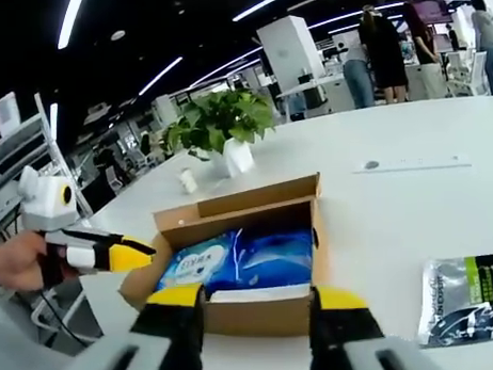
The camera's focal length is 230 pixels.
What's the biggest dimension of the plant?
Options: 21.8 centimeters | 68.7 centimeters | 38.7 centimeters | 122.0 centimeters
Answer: 38.7 centimeters
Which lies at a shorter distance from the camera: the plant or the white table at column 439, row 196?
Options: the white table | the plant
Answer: the white table
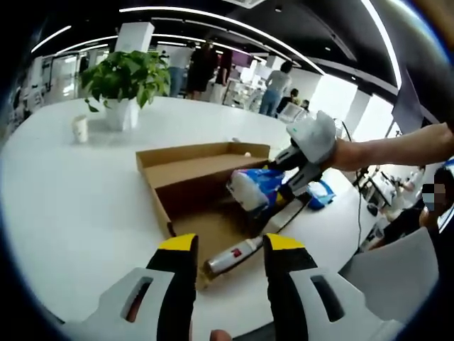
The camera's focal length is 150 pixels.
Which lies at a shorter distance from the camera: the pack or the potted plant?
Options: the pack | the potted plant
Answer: the pack
